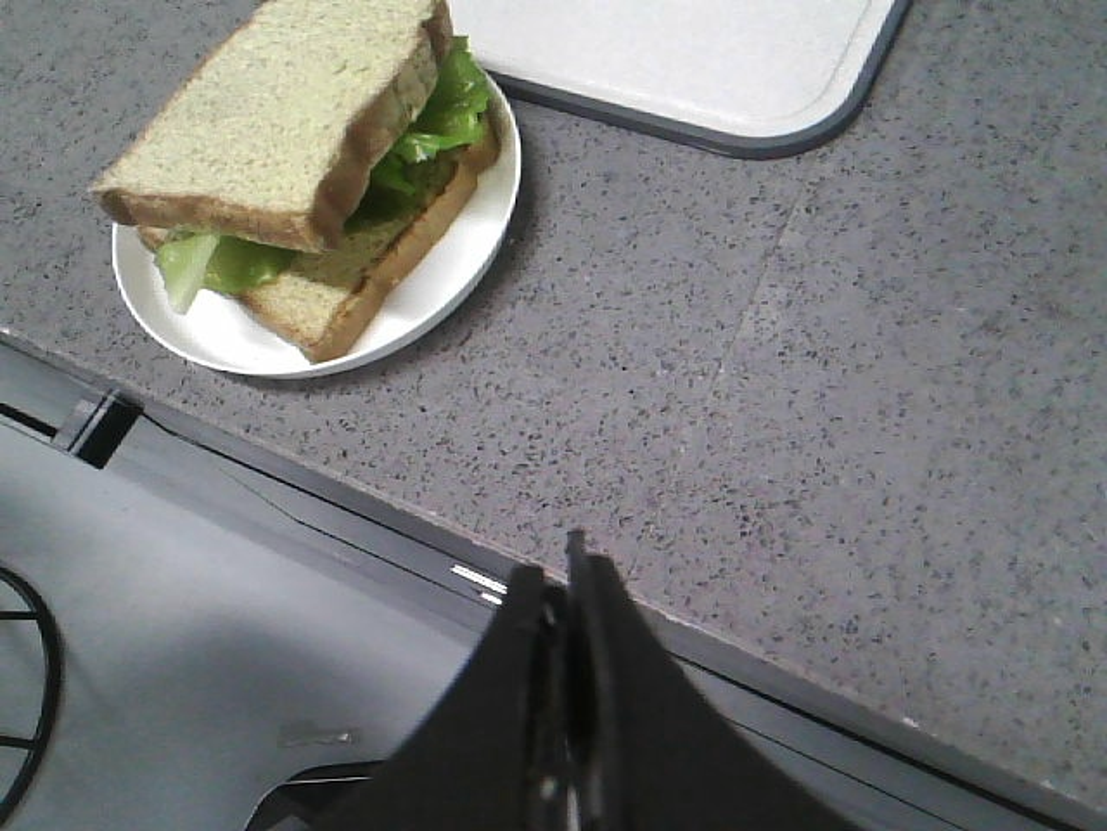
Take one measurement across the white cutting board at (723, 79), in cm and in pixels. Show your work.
Actual span ≈ 16.6 cm
Edges: (500, 79), (874, 79)
Span in the image = 874 − 500 = 374 px
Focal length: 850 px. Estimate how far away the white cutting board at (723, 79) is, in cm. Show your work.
Distance from the camera = focal length × actual span / span in the image = 850 × 16.6 / 374 = 37.7 cm
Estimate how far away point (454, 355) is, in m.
0.347
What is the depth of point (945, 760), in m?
0.275
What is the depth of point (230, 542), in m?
1.280
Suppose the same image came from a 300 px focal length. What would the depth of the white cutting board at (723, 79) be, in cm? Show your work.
Distance from the camera = focal length × actual span / span in the image = 300 × 16.6 / 374 = 13.3 cm
